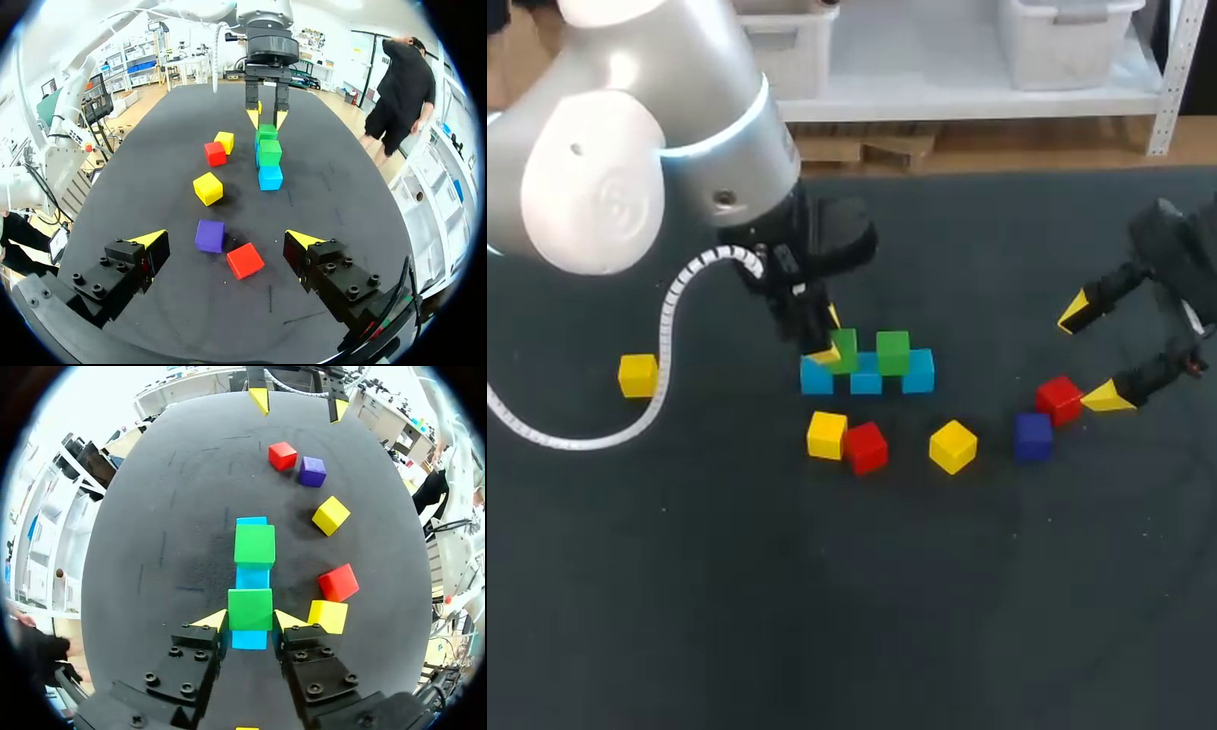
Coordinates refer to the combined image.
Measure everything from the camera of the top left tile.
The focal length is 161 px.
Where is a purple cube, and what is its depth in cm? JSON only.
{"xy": [210, 235], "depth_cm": 16.8}
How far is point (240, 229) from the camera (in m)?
0.205
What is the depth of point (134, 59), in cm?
282.3
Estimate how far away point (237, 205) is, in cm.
23.1
